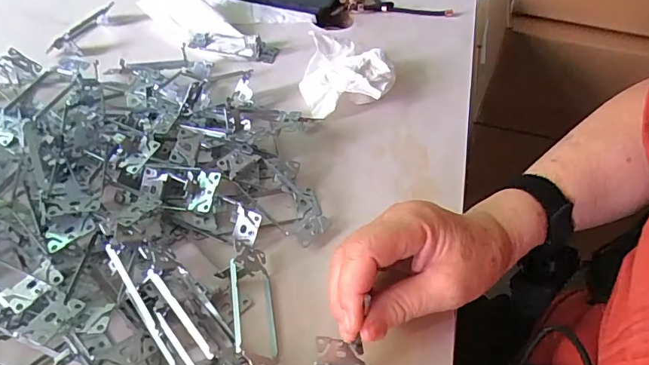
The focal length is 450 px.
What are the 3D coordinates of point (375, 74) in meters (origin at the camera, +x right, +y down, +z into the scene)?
(0.053, -0.113, 0.470)

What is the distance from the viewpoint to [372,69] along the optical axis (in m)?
0.473

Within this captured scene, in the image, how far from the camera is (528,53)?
79.0 cm

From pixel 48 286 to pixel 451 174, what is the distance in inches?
13.07

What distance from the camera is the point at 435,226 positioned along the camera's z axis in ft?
0.913

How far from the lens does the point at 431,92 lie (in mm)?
506

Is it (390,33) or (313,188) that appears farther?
(390,33)

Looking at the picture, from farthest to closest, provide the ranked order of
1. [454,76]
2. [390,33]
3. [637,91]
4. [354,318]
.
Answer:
[390,33] → [454,76] → [637,91] → [354,318]

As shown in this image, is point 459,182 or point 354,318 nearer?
point 354,318

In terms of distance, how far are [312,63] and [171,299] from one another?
31.2 centimetres

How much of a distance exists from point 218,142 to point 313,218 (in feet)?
0.355

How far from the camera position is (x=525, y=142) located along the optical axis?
90.9cm

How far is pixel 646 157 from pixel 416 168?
0.182 meters

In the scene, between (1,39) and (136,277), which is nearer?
(136,277)

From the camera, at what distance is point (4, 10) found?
0.593 m

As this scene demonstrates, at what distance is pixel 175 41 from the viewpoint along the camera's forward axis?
1.824 ft

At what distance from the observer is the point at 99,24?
22.67 inches

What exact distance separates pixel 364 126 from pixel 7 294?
0.326m

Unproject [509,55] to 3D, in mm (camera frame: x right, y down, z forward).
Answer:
(327, -224, 790)

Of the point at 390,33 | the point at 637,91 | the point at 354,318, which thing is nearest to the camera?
the point at 354,318

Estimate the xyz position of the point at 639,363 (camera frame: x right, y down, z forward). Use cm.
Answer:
(15.0, 8.6, 20.3)

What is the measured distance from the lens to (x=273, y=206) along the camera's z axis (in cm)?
39.3
